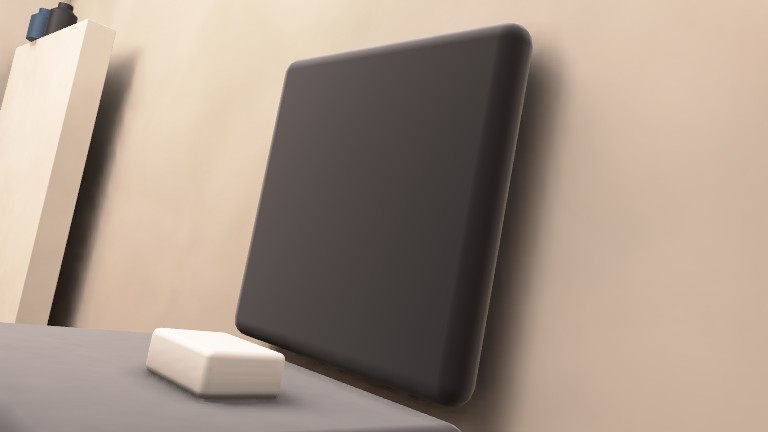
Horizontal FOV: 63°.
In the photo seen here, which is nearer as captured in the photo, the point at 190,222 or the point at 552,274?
the point at 552,274

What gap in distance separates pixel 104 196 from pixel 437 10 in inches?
46.73

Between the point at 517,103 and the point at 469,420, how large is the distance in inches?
16.16

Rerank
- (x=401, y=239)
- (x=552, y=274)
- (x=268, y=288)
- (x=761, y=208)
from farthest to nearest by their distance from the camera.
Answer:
1. (x=268, y=288)
2. (x=401, y=239)
3. (x=552, y=274)
4. (x=761, y=208)

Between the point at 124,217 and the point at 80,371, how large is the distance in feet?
3.52

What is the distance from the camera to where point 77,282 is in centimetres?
177.8

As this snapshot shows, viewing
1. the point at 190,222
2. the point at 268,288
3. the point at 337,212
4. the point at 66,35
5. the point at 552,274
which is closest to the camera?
the point at 552,274

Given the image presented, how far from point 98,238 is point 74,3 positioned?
42.09 inches

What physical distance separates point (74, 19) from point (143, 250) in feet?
3.02

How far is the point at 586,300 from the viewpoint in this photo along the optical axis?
2.422ft

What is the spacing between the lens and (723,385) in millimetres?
624

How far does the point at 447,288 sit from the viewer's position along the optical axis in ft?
2.56

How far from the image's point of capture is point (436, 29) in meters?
1.00

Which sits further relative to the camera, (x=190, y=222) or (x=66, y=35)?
(x=66, y=35)

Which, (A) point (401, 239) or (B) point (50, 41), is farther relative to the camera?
(B) point (50, 41)

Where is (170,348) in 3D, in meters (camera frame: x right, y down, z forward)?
(-0.230, 0.143, 0.681)

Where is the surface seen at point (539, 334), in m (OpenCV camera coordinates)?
(0.190, 0.145, 0.771)

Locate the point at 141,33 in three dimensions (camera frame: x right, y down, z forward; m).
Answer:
(-0.698, -0.525, 1.817)

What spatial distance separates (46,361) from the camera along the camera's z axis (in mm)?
668

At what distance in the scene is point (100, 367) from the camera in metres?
0.69

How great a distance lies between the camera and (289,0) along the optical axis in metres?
1.31

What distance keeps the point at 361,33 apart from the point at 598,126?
0.51 meters

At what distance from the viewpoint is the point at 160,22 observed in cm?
174.0
